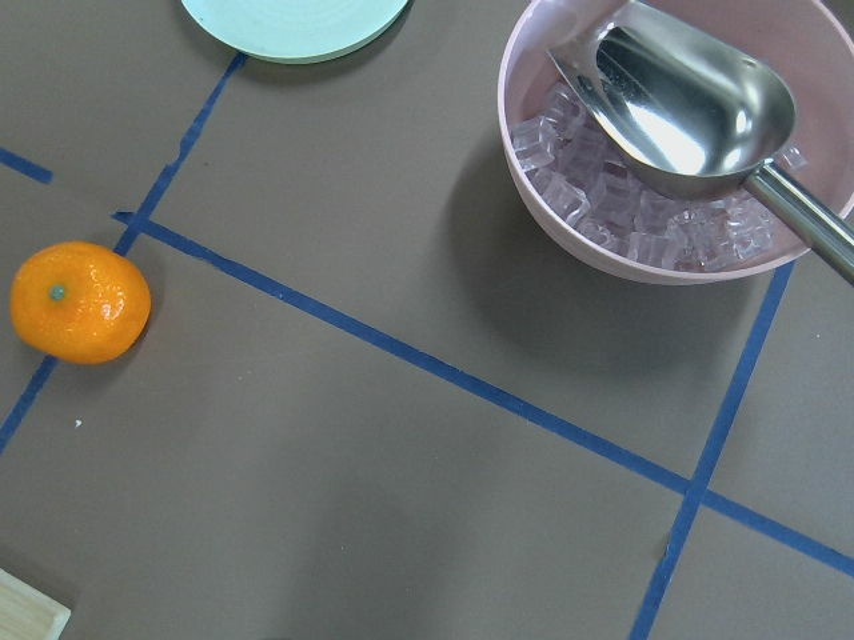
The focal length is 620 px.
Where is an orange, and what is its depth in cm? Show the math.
Location: (79, 302)
Opposite edges: (52, 357), (107, 248)
Size in the image = √((107 - 52)² + (357 - 248)²) = 122 px
Physical size ≈ 7.1 cm
Depth = focal length × physical size / size in the image = 620 × 7.1 / 122 = 36.1 cm
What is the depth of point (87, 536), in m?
0.374
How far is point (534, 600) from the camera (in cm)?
36.4
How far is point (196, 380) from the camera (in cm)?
39.4
